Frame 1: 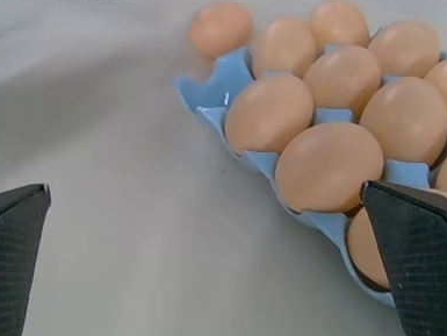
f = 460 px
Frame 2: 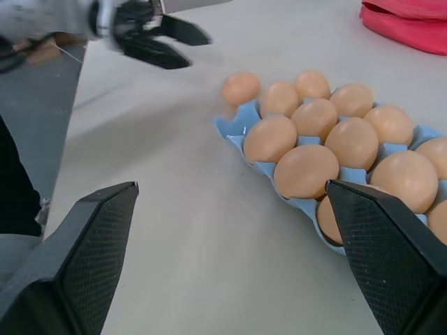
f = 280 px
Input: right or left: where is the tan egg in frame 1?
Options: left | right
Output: right
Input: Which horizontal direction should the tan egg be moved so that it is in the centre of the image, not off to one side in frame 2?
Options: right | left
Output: left
